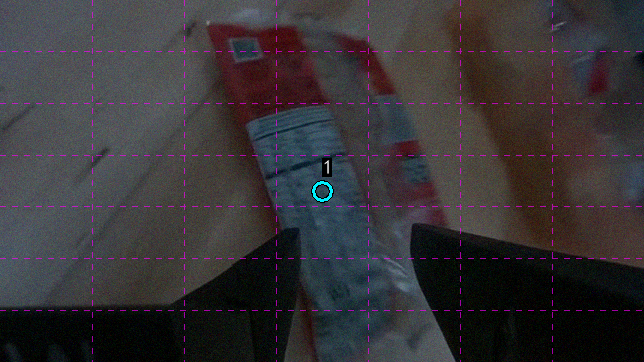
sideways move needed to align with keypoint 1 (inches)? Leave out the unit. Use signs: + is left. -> 0.4
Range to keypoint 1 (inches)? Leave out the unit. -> 5.6
